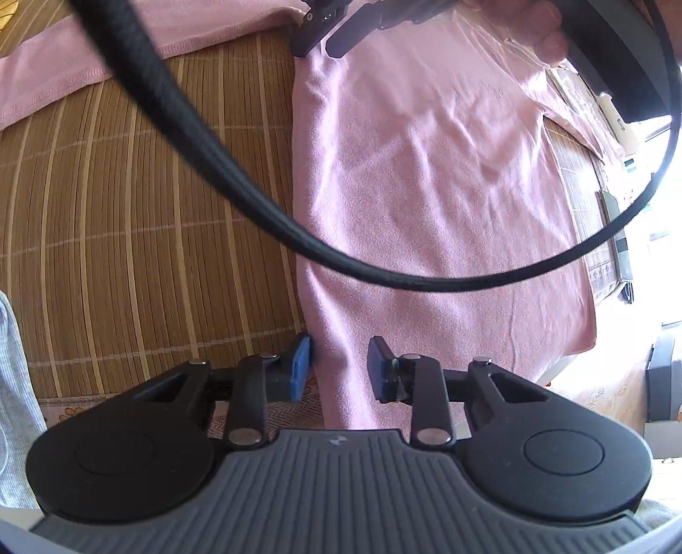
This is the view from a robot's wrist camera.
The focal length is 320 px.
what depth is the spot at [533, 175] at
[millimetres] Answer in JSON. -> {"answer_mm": 286}
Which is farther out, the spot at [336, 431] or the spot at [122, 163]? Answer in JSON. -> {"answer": "spot at [122, 163]"}
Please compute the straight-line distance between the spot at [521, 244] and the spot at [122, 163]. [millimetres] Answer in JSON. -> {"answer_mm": 322}
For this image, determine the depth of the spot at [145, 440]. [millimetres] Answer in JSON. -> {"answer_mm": 52}
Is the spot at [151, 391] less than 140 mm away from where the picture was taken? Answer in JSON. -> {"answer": true}
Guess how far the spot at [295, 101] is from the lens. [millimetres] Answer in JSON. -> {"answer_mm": 187}
